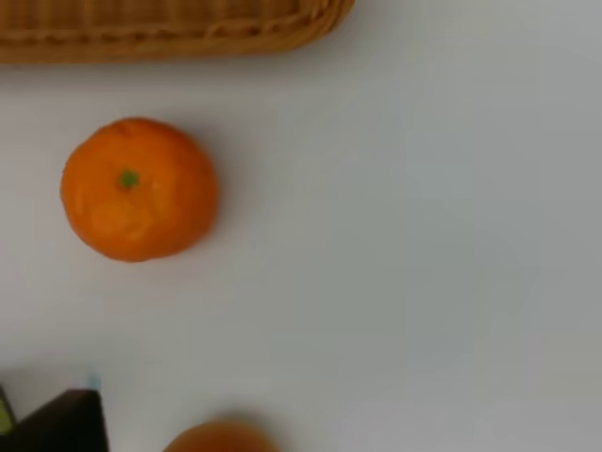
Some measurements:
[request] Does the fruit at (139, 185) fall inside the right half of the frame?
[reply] No.
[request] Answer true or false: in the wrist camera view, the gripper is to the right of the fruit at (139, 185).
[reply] True.
